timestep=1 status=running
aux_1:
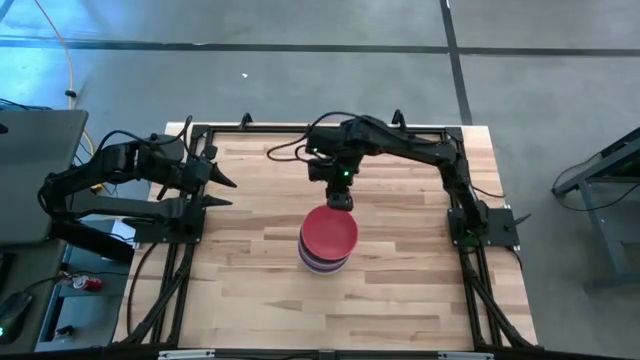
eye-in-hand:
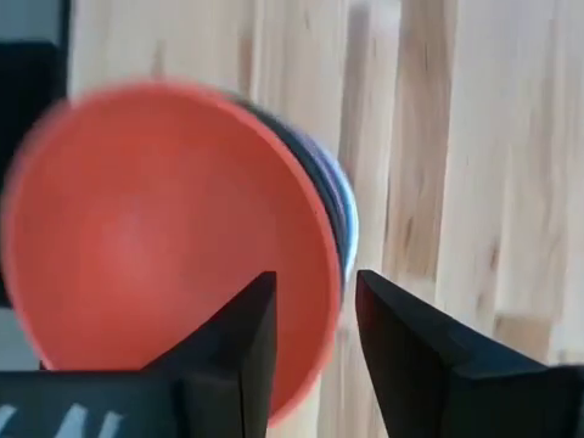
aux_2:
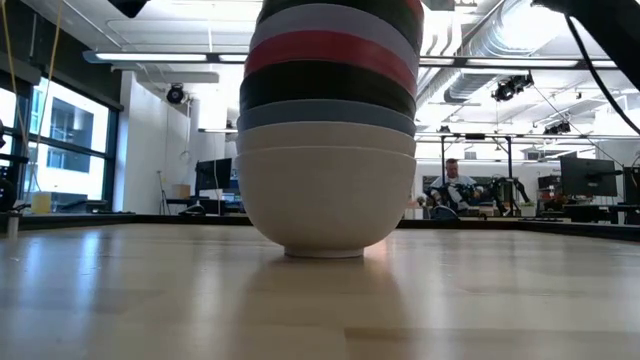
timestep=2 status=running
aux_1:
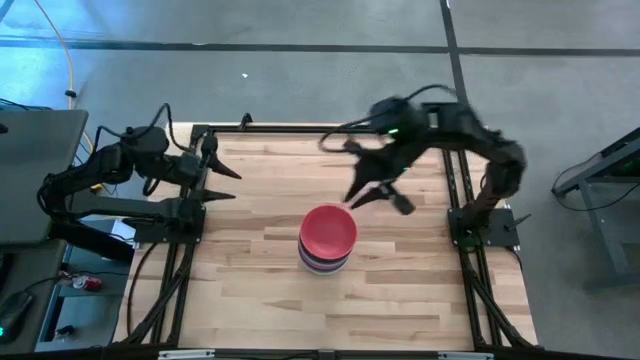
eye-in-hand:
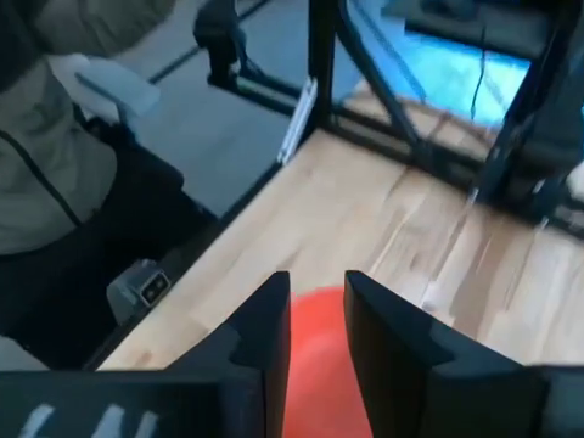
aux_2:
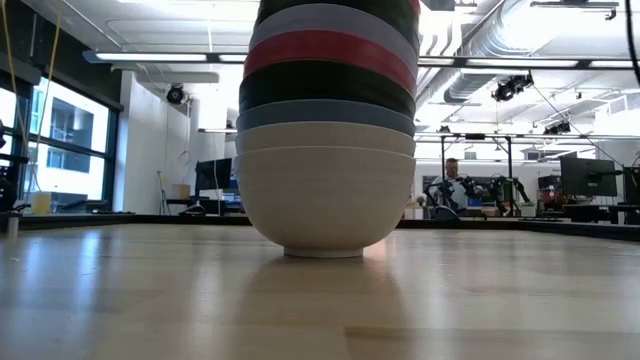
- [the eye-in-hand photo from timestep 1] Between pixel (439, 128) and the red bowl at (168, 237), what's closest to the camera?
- The red bowl at (168, 237).
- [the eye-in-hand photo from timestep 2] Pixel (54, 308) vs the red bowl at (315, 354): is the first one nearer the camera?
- No.
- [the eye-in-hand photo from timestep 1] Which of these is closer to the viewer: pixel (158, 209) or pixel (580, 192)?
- Pixel (158, 209).
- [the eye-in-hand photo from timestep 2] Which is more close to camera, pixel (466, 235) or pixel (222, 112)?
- Pixel (466, 235).
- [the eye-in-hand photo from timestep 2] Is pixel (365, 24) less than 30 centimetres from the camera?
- No.
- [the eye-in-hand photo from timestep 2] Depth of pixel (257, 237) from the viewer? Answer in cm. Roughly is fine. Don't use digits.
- Sixty-two centimetres.
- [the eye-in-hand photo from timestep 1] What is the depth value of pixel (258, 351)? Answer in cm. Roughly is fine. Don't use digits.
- Seven centimetres.
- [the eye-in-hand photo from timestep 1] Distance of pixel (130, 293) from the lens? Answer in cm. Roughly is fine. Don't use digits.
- Twenty centimetres.
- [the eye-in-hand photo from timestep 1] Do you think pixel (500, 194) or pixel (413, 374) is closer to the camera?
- Pixel (413, 374).
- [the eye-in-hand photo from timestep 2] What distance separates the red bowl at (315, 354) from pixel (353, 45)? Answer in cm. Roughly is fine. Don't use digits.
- Forty-six centimetres.
